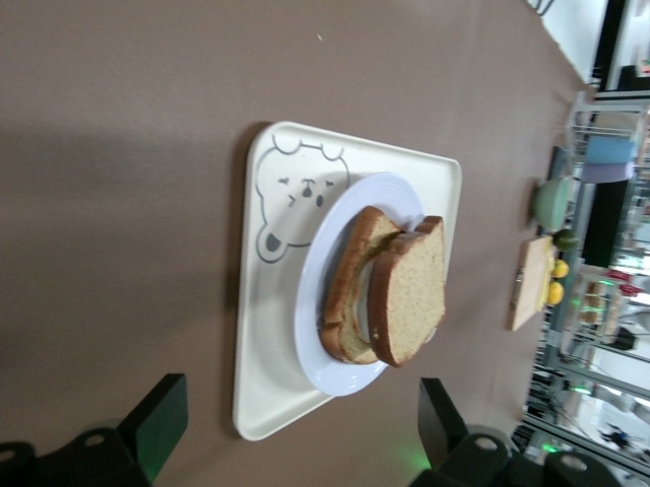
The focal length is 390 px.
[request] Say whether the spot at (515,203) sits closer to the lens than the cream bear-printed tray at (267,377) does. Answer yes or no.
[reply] No
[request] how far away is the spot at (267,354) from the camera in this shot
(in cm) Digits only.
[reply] 34.0
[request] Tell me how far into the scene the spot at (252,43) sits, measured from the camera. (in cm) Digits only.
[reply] 27.1
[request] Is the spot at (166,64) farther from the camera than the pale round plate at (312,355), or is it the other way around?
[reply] pale round plate at (312,355)
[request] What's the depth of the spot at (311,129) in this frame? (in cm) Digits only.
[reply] 31.0
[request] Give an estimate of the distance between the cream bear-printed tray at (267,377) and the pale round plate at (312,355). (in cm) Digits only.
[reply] 4.6
